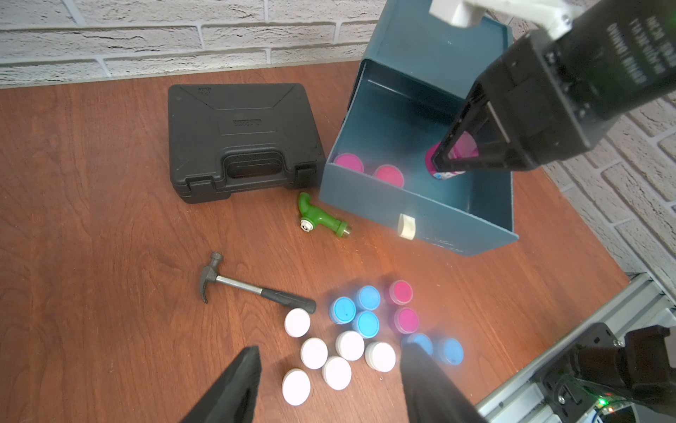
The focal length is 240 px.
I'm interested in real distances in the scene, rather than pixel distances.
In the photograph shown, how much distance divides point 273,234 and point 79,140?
35.9cm

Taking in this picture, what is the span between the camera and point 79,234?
34.1 centimetres

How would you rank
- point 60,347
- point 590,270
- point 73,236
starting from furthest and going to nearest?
1. point 590,270
2. point 73,236
3. point 60,347

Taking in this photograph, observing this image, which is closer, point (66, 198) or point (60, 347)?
point (60, 347)

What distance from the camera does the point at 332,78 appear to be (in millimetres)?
567

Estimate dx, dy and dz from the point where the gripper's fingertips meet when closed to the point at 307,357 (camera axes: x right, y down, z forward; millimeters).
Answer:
(-33, 117, 211)

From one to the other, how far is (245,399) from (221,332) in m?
0.291

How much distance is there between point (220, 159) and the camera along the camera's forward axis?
355 mm

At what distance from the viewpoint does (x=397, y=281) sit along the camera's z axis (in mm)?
372

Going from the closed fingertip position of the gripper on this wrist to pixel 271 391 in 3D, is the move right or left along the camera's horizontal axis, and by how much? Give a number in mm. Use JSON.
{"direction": "left", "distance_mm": 81}

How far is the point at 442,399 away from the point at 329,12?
0.664 meters

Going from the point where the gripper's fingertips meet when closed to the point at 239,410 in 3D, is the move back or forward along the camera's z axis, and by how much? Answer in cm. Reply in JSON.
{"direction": "back", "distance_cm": 2.2}

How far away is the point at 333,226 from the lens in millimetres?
398

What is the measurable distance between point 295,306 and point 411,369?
0.287 meters

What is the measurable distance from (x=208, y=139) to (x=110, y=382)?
1.044 feet

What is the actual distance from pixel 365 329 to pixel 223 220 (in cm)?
27.0

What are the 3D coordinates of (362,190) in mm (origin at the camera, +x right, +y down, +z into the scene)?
(27, -24, 217)

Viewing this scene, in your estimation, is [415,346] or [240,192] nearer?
[415,346]

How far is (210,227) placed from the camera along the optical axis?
1.241 feet

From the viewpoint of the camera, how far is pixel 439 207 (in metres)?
0.205

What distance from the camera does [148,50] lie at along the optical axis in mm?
458

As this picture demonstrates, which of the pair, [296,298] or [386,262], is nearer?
[296,298]

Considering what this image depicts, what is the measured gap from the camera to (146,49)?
458 millimetres

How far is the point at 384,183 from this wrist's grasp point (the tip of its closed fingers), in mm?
137

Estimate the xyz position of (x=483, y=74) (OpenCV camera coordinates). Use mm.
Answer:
(113, -101, 178)

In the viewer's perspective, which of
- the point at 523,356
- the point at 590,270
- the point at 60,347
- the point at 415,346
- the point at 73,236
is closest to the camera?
the point at 415,346

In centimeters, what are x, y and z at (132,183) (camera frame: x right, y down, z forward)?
(-32.5, -5.3, 38.4)
